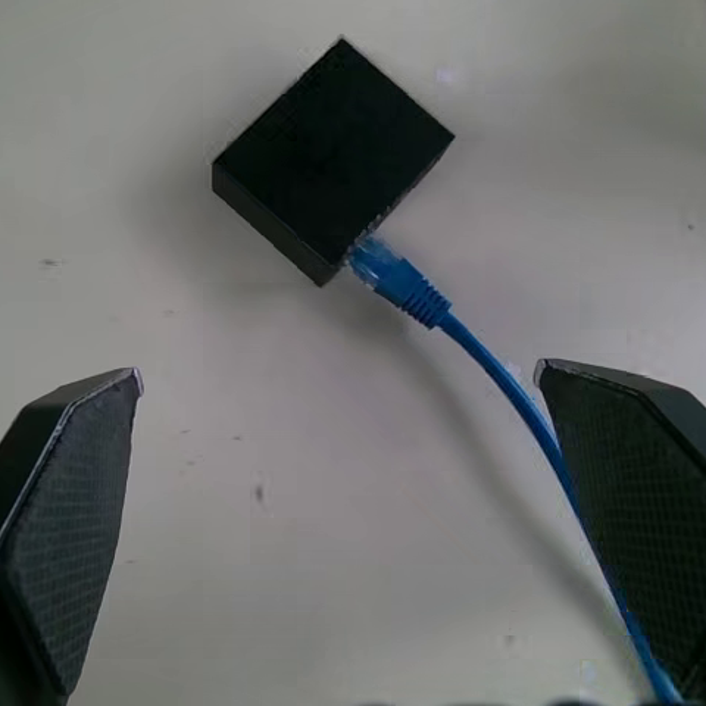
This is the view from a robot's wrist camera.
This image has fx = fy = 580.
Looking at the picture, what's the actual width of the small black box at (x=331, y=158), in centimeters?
around 5.8 centimeters
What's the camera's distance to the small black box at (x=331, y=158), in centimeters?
around 16.2 centimeters
